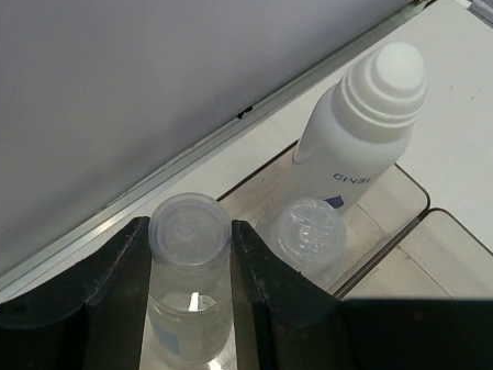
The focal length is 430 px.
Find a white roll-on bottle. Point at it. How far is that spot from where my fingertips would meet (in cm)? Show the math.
Where the fingertips would meet: at (191, 229), depth ≈ 14.9 cm
White roll-on bottle: at (357, 134), depth ≈ 17.1 cm
Forward = object depth - fingertip depth = 17.1 - 14.9 = 2.2 cm
Right of the fingertips ≈ 6.5 cm
Down from the fingertips ≈ -3.5 cm
Total distance = √(forward² + right² + down²) = √(2.2² + 6.5² + (-3.5)²) = 7.7 cm
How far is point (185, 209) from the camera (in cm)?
13.9
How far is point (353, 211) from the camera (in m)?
0.303
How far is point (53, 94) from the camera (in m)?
0.215
